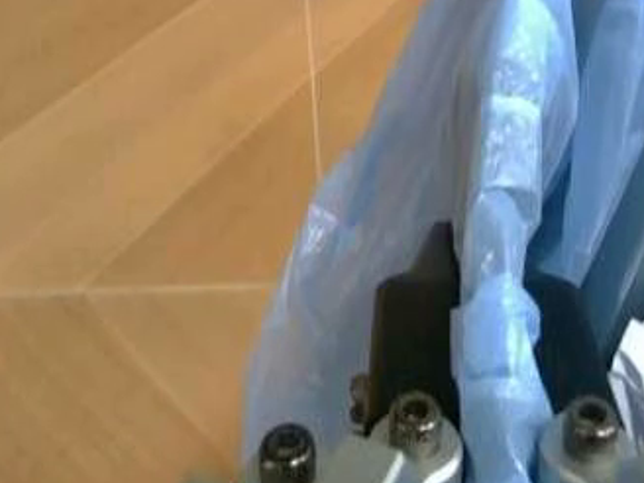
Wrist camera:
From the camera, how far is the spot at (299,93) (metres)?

I'd estimate 0.691 m.

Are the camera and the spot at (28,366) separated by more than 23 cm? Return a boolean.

true

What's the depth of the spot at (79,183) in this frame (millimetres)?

About 614 mm.

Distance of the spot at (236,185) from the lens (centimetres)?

Roughly 62.7 cm.

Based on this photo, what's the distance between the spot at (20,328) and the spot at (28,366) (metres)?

Around 0.027 m, point to point.

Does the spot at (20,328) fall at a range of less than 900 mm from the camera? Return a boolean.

true

